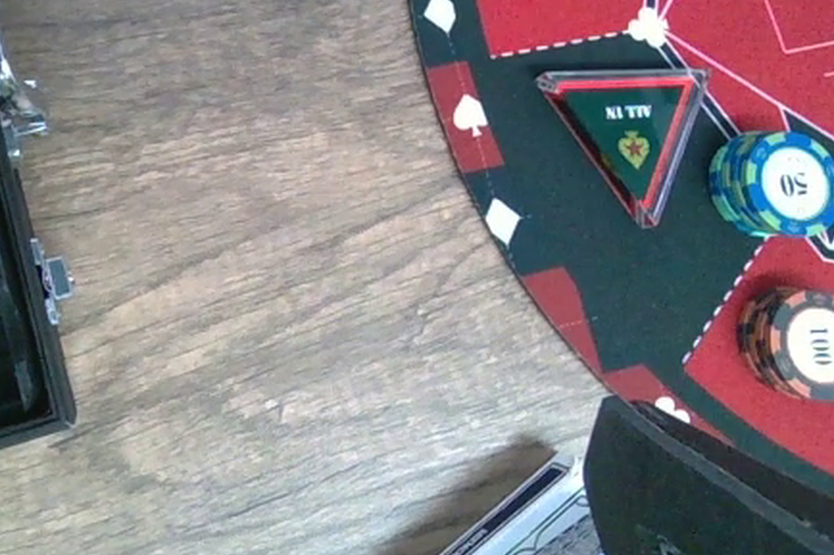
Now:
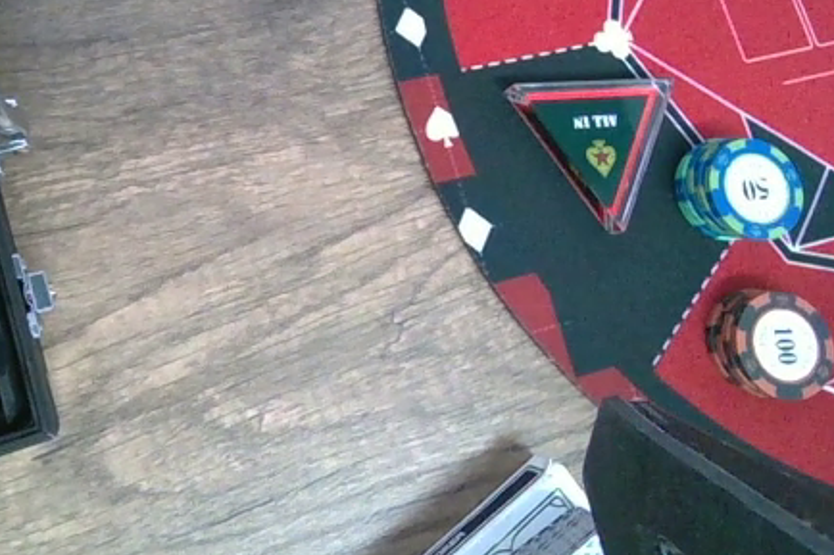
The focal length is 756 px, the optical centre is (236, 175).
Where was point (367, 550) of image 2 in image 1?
[387, 545]
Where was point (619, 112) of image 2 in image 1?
[654, 102]
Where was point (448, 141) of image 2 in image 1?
[476, 129]
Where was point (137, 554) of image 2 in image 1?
[153, 544]
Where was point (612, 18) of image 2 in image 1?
[647, 5]
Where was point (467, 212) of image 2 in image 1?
[495, 203]
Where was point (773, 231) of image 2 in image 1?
[811, 228]
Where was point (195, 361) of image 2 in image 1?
[214, 351]
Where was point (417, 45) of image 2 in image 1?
[446, 30]
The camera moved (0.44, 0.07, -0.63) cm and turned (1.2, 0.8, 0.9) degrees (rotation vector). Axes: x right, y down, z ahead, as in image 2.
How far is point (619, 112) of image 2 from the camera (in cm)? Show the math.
Match in image 1: (654, 102)
Lens distortion: small
With the camera's turn undone = (654, 102) rotated by (-1.2, -0.8, -0.9) degrees = (638, 112)
Shift in x = 638 - 619 = 19 px
Pixels from centre = 638 - 236 = 402 px
Depth = (focal length * move right - pixels from centre * move ahead) / shift = (756 * 0.44 - 402 * (-0.63)) / 19 = (332.64 - (-253.26)) / 19 = 585.9 / 19 = 30.8 cm
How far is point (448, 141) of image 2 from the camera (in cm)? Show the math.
Match in image 1: (476, 129)
Lens distortion: small
With the camera's turn undone = (476, 129) rotated by (-1.2, -0.8, -0.9) degrees = (464, 141)
Shift in x = 464 - 448 = 16 px
Pixels from centre = 464 - 236 = 228 px
Depth = (focal length * move right - pixels from centre * move ahead) / shift = (756 * 0.44 - 228 * (-0.63)) / 16 = (332.64 - (-143.64)) / 16 = 476.28 / 16 = 29.8 cm
